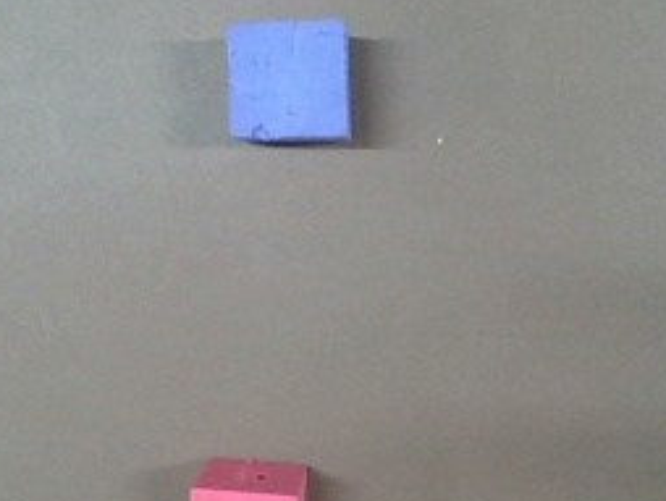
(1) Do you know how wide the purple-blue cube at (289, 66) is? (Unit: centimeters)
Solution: 6.1
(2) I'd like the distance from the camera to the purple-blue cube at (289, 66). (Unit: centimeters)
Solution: 52.2
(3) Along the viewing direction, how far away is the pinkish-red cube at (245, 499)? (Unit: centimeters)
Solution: 56.1
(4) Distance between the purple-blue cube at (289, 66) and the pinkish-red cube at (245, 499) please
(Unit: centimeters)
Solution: 23.3
